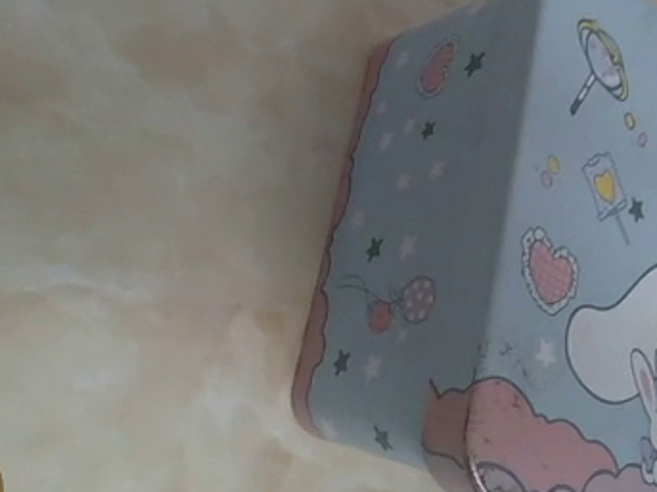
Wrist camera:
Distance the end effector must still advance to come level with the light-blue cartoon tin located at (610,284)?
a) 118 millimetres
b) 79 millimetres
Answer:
b
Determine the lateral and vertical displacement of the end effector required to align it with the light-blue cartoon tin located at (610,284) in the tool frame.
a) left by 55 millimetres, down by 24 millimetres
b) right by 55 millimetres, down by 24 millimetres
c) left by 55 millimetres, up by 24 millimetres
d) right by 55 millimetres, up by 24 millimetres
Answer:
b
